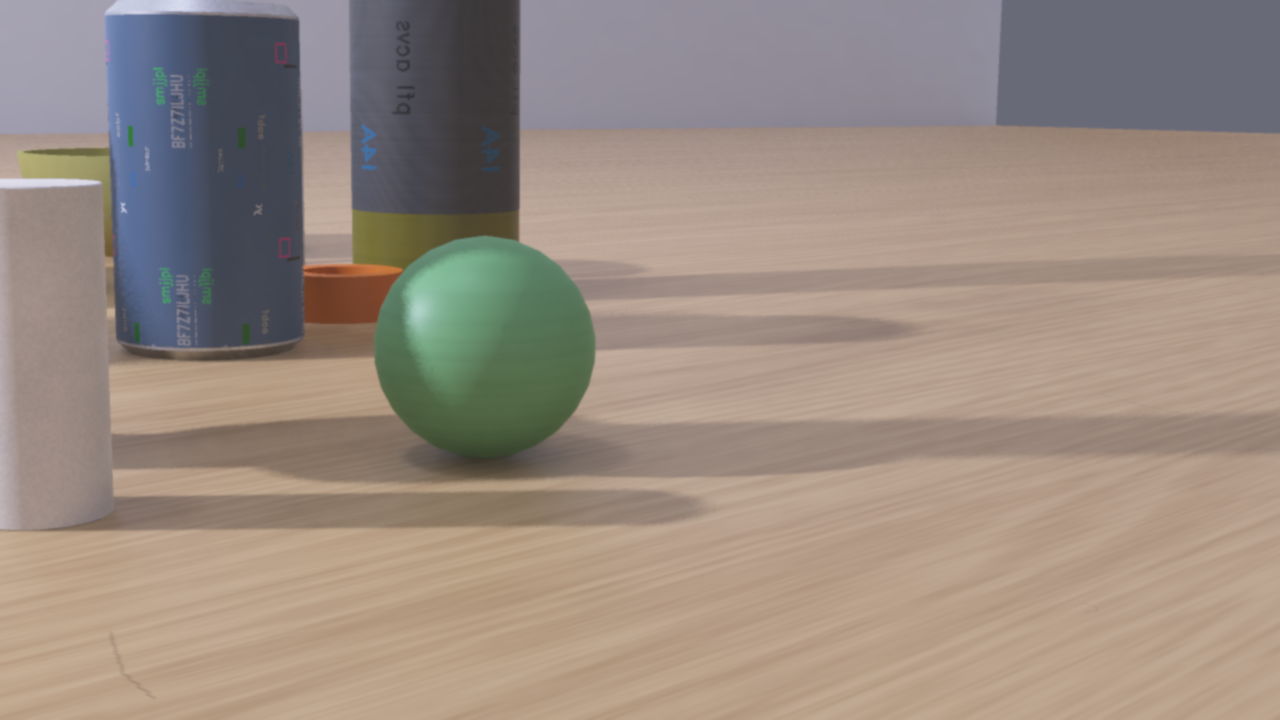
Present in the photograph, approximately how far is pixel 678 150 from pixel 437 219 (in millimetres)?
2003

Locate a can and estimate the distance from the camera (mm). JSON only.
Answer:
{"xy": [205, 178], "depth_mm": 565}

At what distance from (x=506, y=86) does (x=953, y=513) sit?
40.9cm

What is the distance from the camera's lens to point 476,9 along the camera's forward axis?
0.72 metres

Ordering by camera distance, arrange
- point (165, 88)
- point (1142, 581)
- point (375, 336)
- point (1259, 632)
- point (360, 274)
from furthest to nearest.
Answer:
point (360, 274) → point (165, 88) → point (375, 336) → point (1142, 581) → point (1259, 632)

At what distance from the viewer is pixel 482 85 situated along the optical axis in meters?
0.73

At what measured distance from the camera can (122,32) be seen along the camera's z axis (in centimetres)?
56.4

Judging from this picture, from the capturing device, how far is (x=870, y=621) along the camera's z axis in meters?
0.30

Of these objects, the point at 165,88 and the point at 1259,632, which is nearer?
the point at 1259,632

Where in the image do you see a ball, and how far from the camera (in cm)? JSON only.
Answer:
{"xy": [484, 347], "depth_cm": 40.3}

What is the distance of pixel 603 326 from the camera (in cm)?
67.7

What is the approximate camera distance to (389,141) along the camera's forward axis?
2.378ft

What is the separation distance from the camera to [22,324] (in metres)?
0.35

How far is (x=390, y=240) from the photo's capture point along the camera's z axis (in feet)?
2.40

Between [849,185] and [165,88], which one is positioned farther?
[849,185]

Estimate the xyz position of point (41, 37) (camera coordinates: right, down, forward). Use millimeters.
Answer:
(-1097, -591, 3070)

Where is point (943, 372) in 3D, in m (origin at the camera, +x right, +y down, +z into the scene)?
(0.104, 0.004, 0.577)

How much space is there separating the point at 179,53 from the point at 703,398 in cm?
21.0

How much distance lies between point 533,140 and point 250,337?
257.4 centimetres
